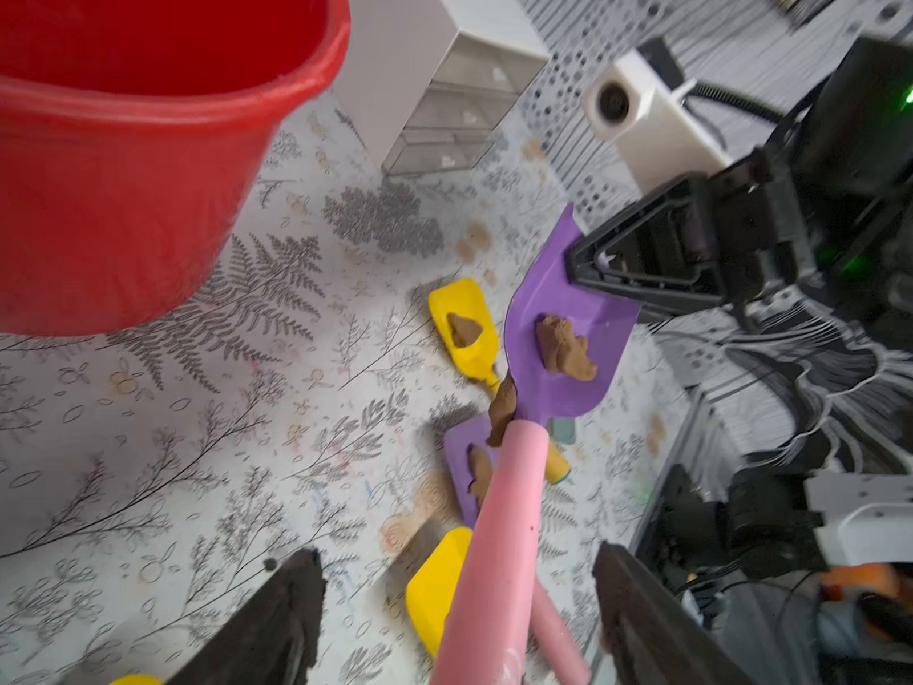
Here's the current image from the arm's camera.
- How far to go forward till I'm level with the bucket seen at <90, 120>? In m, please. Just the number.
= 0.040
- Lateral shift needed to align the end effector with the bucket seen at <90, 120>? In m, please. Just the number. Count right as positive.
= -0.085
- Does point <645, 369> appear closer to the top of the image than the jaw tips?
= yes
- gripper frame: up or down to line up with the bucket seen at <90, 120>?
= up
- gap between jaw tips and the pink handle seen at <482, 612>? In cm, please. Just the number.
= 2.0
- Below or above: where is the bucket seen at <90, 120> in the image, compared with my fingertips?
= above
